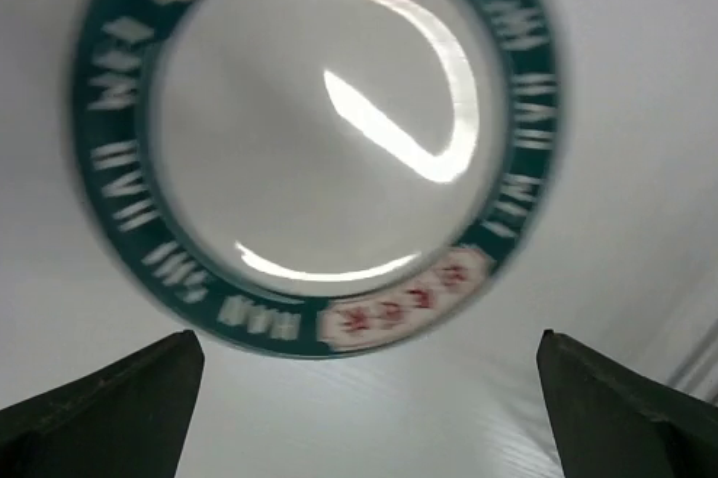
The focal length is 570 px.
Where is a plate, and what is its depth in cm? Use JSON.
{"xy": [314, 108], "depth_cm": 21.3}
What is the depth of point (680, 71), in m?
0.249
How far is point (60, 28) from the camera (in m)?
0.179
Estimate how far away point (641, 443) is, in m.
0.088
